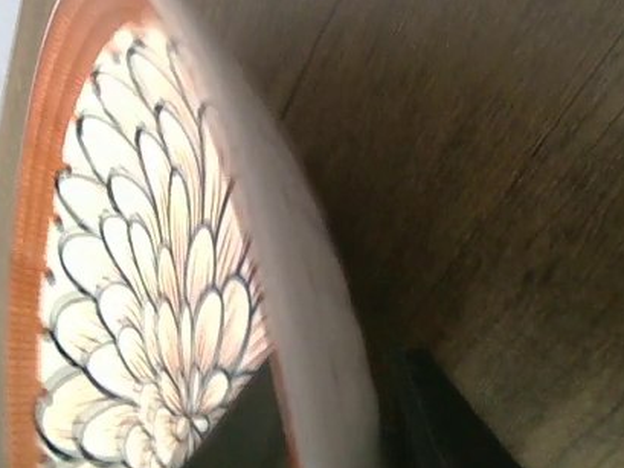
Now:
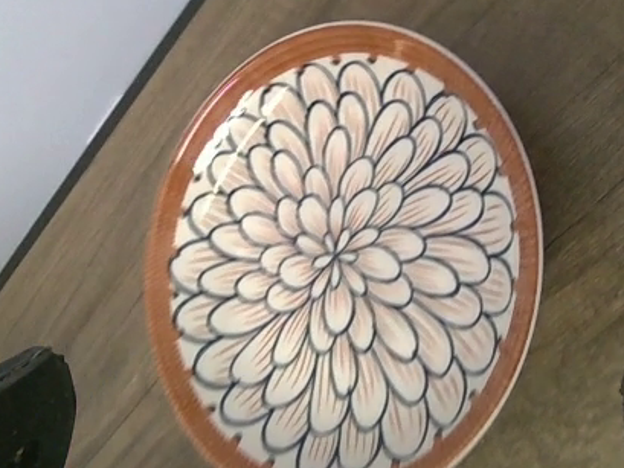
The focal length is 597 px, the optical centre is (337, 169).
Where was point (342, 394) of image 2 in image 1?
out of view
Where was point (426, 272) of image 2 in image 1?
hidden
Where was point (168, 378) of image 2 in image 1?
out of view
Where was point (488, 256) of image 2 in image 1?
hidden
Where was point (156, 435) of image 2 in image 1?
out of view
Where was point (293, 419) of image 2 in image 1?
out of view
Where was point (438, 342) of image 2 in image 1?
out of view
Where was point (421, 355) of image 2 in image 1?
out of view
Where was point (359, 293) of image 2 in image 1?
out of view
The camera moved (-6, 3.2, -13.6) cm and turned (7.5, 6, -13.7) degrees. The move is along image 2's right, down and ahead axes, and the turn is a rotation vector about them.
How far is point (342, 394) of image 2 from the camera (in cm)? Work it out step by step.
Same point in image 1: out of view, so can't triangulate
Depth ≈ 26.2 cm
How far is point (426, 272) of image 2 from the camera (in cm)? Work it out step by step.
Same point in image 1: hidden, so can't triangulate
Depth ≈ 25.2 cm
